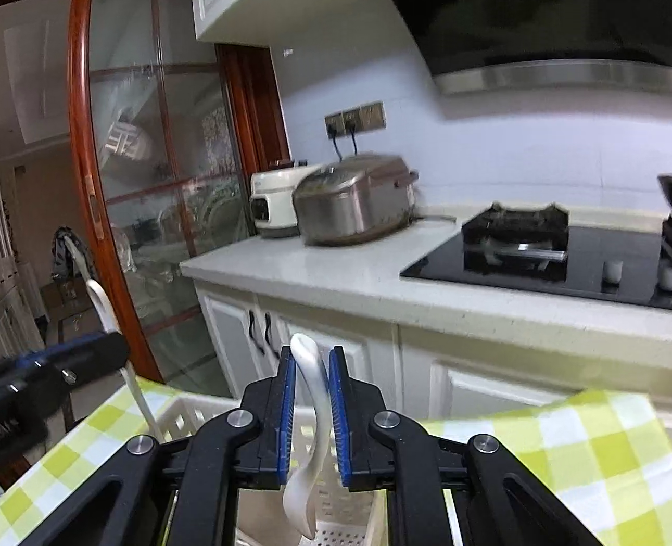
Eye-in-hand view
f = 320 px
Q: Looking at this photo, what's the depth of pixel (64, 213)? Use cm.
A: The camera is 360.3cm from pixel (64, 213).
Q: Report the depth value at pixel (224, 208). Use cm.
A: Somewhere near 129.1cm.
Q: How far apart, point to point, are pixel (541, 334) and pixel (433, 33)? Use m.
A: I get 0.731m.
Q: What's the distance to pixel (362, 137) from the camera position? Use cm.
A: Looks like 107.1cm.
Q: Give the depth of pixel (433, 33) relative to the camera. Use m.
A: 0.613m, roughly.
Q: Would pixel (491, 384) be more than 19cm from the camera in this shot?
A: Yes.
